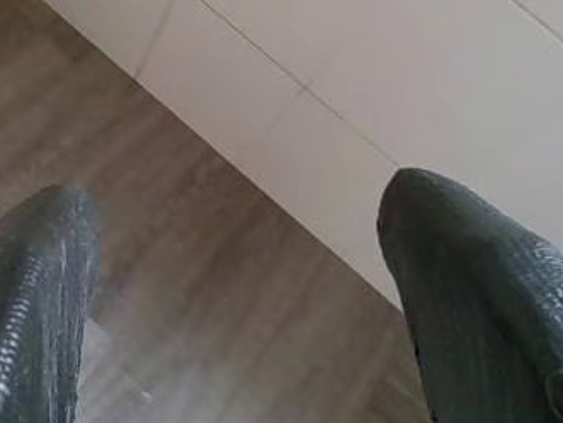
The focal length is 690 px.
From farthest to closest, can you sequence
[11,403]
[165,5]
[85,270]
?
[165,5]
[85,270]
[11,403]

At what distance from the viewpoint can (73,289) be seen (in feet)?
0.269

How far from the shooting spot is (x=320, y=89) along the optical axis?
2.677ft

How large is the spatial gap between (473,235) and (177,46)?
0.854m

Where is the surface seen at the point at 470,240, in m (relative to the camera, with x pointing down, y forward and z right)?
(0.003, 0.079, 0.020)

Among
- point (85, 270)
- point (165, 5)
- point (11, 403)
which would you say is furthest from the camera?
point (165, 5)

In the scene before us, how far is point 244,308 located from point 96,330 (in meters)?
0.200

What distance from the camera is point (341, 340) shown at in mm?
961

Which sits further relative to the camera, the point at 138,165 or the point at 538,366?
the point at 138,165

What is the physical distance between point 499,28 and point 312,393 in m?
0.501

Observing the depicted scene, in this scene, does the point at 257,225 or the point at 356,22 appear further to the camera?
the point at 257,225

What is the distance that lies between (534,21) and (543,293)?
62.0 centimetres

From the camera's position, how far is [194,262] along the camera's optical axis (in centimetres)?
90.5

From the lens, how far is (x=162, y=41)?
895mm

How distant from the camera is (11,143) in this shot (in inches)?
33.21

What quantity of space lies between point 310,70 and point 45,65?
0.379 m

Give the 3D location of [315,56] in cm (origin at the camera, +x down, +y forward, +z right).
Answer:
(-17.7, 79.0, 3.8)

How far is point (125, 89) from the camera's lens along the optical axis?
96.4 centimetres

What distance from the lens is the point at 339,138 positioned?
0.855 m

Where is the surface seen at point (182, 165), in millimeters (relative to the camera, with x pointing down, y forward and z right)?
(-64, 957, -139)

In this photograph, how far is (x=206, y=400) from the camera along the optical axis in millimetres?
839

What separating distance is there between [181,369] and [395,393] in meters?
0.301

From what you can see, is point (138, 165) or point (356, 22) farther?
point (138, 165)
